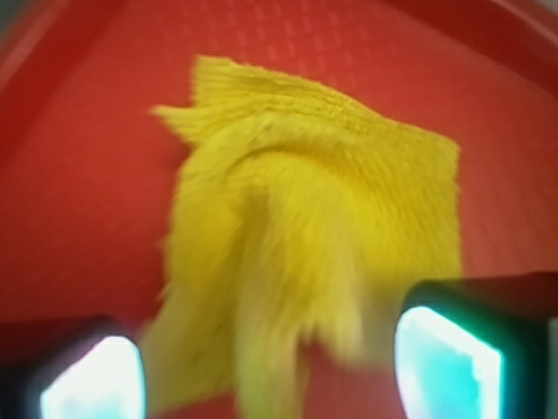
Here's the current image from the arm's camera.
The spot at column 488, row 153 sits 4.4 inches from the camera.
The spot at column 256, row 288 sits 3.2 inches from the camera.
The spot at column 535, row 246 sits 4.2 inches from the camera.
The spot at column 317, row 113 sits 3.6 inches from the camera.
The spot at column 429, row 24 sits 4.7 inches from the camera.
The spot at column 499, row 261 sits 4.2 inches from the camera.
